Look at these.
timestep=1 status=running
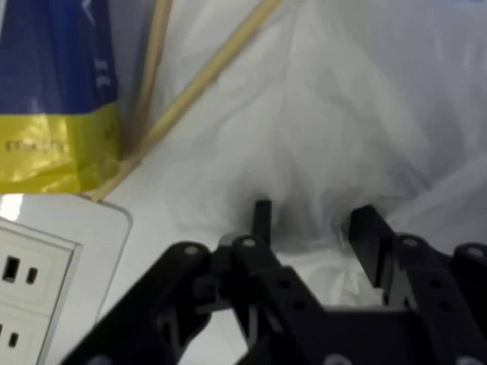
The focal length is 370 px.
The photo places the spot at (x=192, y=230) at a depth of 17.5 centimeters.
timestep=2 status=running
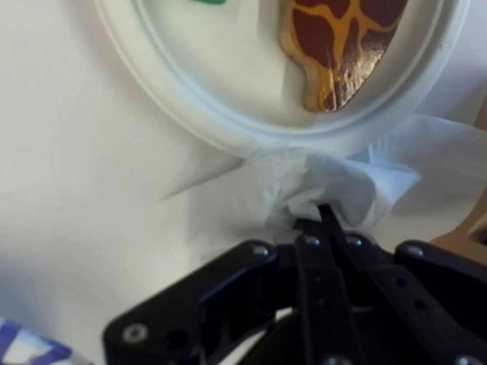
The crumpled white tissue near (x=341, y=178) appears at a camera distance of 15.4 centimeters.
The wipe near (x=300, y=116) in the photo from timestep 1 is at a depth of 16.0 centimeters.
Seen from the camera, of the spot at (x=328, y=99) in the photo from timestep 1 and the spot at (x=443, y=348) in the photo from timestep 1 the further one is the spot at (x=328, y=99) in the photo from timestep 1.
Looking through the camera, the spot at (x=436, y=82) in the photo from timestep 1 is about 15.6 centimeters away.
